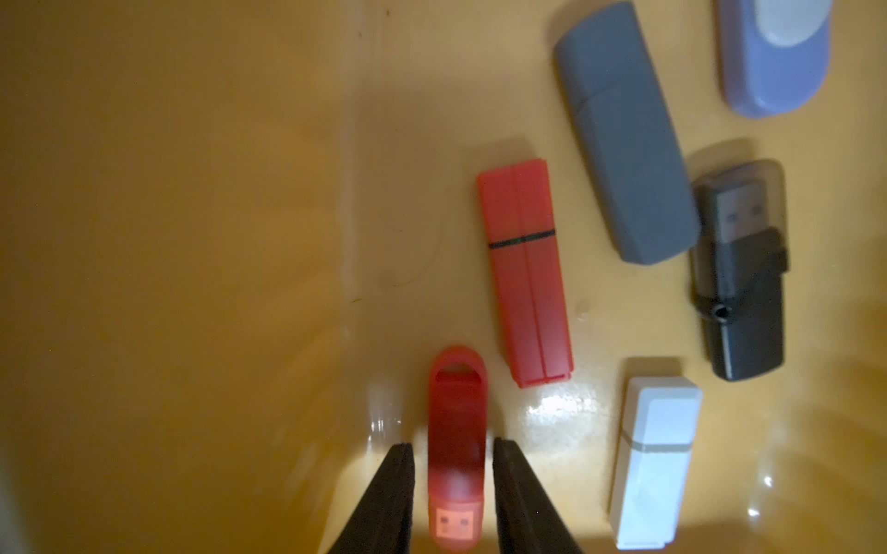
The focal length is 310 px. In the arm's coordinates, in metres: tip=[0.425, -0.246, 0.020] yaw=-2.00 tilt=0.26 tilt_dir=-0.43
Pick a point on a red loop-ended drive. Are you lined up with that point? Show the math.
Red loop-ended drive: pixel (455, 431)
Going straight down, the gripper lands at: (448, 454)
Offset right in the picture: about 0.003 m
Offset up in the picture: about 0.009 m
Picture right, in the arm's axes = (cos(yaw), sin(yaw)) = (cos(-2.00), sin(-2.00)) = (-0.416, -0.909)
Picture up, in the arm's axes = (-sin(yaw), cos(yaw)) = (0.909, -0.416)
Move = offset right * picture right + offset up * picture up = 0.003 * (-0.416, -0.909) + 0.009 * (0.909, -0.416) = (0.007, -0.006) m
Target = tip + move = (0.425, -0.246) + (0.007, -0.006) = (0.432, -0.252) m
Length of the move = sqrt(0.007^2 + (-0.006)^2) = 0.009 m
Lined up (within 0.02 m)? 0.009 < 0.02, so yes
